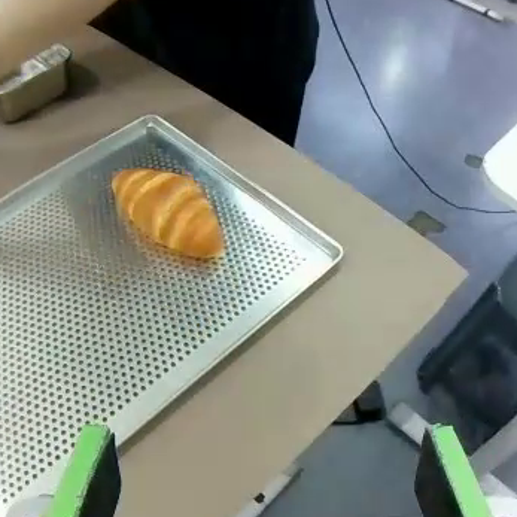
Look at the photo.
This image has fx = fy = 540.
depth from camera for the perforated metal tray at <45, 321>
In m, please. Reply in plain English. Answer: The estimated depth of the perforated metal tray at <45, 321> from the camera is 0.463 m.
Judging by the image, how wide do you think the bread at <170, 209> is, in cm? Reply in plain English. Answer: The real width of the bread at <170, 209> is roughly 6.9 cm.
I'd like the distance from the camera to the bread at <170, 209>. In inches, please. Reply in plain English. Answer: The range from the camera to the bread at <170, 209> is 19.2 in.
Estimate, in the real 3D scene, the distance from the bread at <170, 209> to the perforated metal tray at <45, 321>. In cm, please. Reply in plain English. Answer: A string stretched from the bread at <170, 209> to the perforated metal tray at <45, 321> would measure 15.5 cm.
